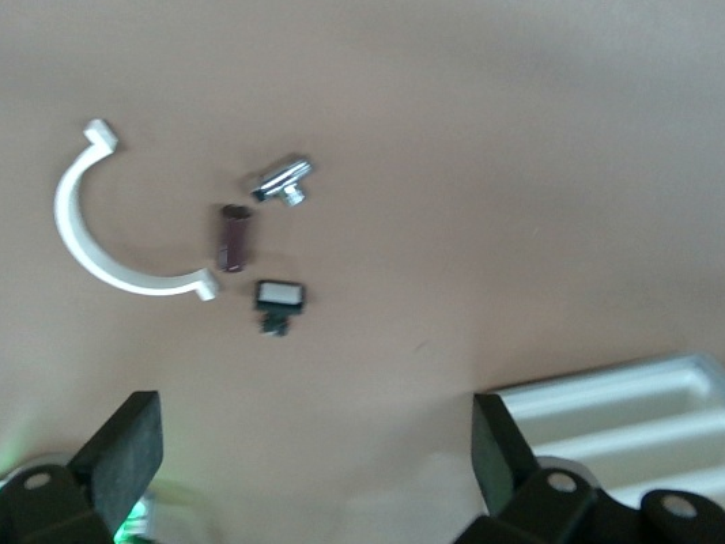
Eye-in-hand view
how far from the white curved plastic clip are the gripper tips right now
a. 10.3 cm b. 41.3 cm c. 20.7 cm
b
